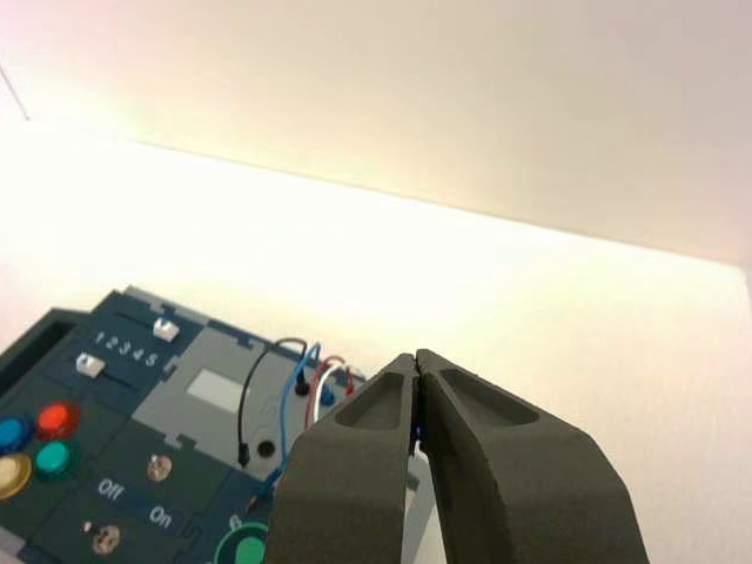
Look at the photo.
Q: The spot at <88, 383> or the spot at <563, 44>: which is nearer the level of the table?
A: The spot at <88, 383> is lower.
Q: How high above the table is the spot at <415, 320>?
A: Its height is 0.0 centimeters.
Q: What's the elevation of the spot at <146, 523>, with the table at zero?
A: It's 8.6 centimeters up.
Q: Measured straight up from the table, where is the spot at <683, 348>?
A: Its height is 0.0 centimeters.
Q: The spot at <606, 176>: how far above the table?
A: It's 9.4 centimeters up.
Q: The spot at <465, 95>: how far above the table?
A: It's 16.6 centimeters up.
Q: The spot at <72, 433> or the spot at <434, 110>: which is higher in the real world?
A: The spot at <434, 110> is higher.
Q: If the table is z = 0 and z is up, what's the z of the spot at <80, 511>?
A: Its height is 8.6 centimeters.
